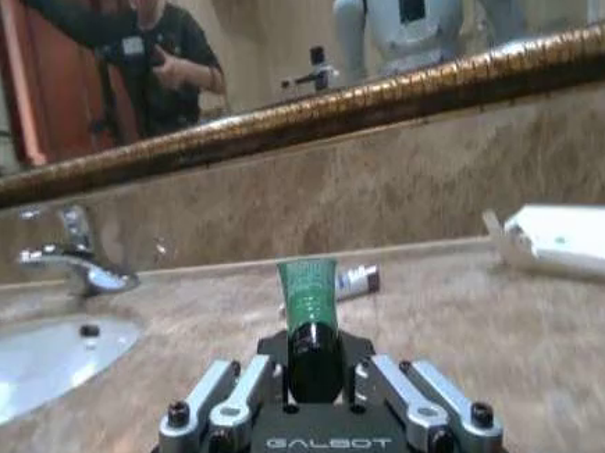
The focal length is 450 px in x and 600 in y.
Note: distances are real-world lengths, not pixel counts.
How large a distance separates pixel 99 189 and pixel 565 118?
75.1 centimetres

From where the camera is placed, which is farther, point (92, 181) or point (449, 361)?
point (92, 181)

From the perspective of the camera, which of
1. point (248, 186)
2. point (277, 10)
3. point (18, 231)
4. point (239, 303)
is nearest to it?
point (239, 303)

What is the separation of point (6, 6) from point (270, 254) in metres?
1.784

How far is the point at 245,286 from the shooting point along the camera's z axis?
2.052 feet

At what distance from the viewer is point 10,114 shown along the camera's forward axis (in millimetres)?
1680

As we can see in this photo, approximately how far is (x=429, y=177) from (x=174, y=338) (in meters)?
0.361

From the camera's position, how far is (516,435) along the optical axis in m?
0.271

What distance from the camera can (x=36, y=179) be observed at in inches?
33.79

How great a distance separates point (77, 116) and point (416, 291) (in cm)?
247.8

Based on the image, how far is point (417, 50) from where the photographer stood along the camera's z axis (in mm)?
1337

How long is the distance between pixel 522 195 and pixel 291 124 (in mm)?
316

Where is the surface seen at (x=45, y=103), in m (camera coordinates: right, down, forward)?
(-1.478, -0.529, 2.531)

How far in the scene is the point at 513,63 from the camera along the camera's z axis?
0.545 meters

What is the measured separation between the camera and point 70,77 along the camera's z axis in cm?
247.7

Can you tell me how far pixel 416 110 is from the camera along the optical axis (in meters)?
0.604

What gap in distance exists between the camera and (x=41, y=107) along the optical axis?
2534mm

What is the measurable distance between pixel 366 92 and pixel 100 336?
42.9 cm

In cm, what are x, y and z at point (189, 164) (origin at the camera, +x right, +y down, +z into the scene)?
(-18.7, -7.7, 74.5)

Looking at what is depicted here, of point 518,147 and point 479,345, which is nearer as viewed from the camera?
point 479,345

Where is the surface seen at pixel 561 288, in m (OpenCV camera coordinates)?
(0.241, 0.043, 0.427)

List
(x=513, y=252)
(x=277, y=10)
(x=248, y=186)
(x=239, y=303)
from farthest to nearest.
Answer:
(x=277, y=10), (x=248, y=186), (x=239, y=303), (x=513, y=252)

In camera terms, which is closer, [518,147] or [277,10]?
[518,147]
